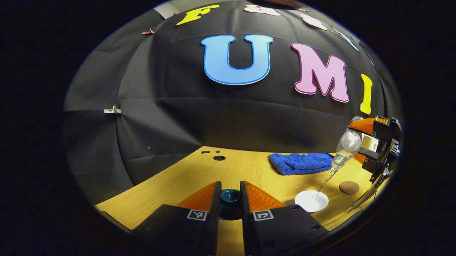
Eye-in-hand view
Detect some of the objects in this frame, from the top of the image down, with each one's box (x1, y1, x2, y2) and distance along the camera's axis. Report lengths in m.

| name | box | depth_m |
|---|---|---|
| blue letter U | [201, 34, 273, 85] | 0.408 |
| blue towel | [269, 153, 334, 175] | 0.345 |

